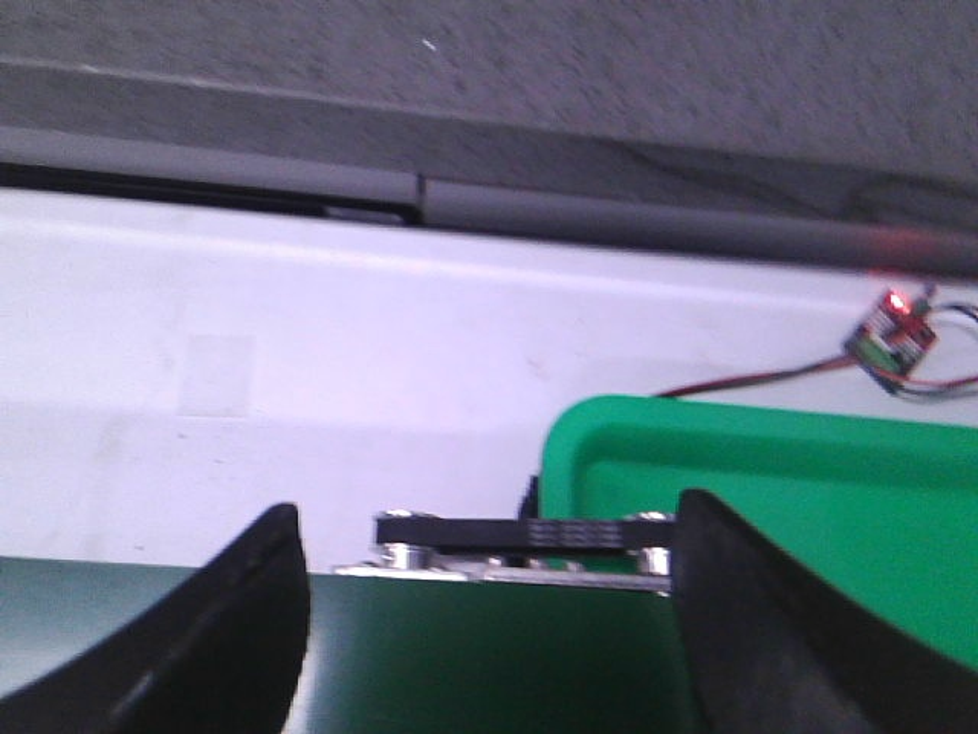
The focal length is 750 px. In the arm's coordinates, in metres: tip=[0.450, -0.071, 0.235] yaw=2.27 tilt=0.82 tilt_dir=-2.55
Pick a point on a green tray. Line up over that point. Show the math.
Green tray: pixel (867, 497)
Spot straight below the gripper: (454, 645)
Gap right in the picture: about 0.197 m
Gap up in the picture: about 0.071 m
Picture right, in the arm's axes = (cos(yaw), sin(yaw)) = (cos(2.27), sin(2.27)) = (-0.644, 0.765)
Picture up, in the arm's axes = (-sin(yaw), cos(yaw)) = (-0.765, -0.644)
Move = gap right * picture right + gap up * picture up = 0.197 * (-0.644, 0.765) + 0.071 * (-0.765, -0.644) = (-0.181, 0.105) m
Goal = tip + move = (0.450, -0.071) + (-0.181, 0.105) = (0.269, 0.034) m
Distance to move = sqrt((-0.181)^2 + 0.105^2) = 0.209 m
Already lined up (within 0.02 m)? 0.209 >= 0.02, so no
